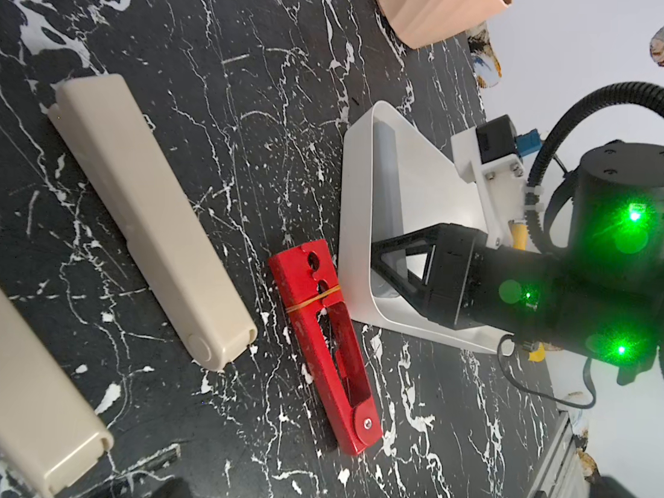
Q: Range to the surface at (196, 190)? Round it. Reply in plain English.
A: Roughly 0.26m from the viewpoint.
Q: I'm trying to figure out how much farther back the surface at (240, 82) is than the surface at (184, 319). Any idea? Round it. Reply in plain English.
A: Roughly 0.08m.
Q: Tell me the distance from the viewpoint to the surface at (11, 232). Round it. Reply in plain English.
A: It's roughly 0.20m from the lens.
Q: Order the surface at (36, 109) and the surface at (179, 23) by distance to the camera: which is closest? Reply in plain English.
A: It's the surface at (36, 109).
